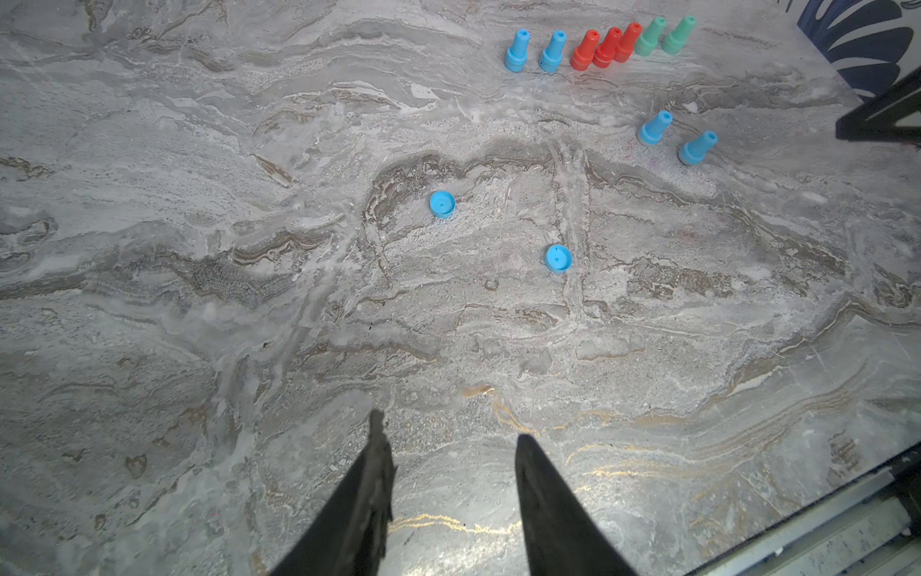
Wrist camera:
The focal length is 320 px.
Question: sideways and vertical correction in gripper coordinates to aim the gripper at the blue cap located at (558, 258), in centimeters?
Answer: right: 10.5 / down: 4.9

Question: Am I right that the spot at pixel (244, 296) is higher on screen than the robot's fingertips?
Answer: yes

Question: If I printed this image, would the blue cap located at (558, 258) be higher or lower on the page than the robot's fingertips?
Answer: higher

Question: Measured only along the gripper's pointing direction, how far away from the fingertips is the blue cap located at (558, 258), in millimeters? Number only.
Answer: 234

